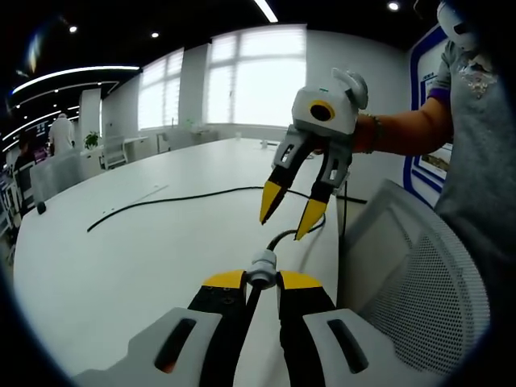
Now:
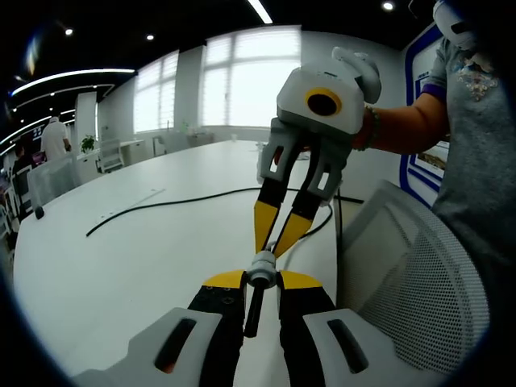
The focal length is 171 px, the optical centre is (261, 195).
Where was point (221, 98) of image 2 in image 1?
[226, 96]
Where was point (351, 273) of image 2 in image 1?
[353, 273]
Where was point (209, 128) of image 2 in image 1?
[213, 126]
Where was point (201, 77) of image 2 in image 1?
[206, 75]
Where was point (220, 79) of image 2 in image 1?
[225, 77]
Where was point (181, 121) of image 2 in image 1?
[186, 118]
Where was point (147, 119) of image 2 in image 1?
[151, 116]
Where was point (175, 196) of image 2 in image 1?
[178, 192]
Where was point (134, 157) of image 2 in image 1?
[138, 154]
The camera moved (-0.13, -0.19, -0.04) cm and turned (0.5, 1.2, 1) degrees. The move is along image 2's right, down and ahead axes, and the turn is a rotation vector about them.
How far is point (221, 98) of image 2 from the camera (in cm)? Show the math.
Same point in image 1: (226, 96)
Lens distortion: too large to triangulate
Depth by eye ≈ 259.9 cm
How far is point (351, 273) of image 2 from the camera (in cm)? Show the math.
Same point in image 1: (353, 273)
Lens distortion: too large to triangulate
Depth by eye ≈ 25.2 cm
